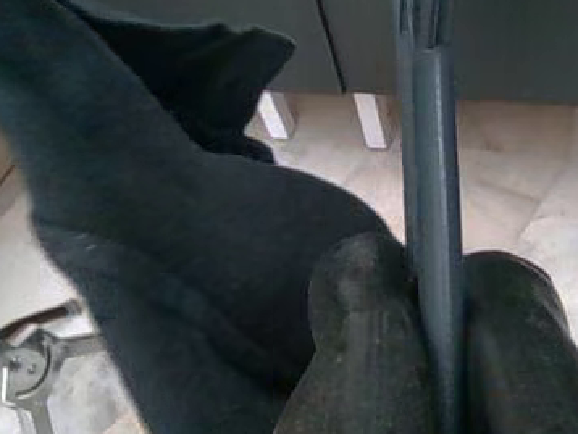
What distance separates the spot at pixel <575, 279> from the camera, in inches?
It's about 34.7in away.
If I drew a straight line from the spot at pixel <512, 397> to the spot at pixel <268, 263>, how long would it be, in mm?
Roughly 82mm in a straight line.
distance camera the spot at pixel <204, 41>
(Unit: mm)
The camera is 238mm from the spot at pixel <204, 41>.
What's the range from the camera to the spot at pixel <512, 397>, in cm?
6.0cm.
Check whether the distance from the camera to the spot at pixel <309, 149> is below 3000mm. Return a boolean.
true
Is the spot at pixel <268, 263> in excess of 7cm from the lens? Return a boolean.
true
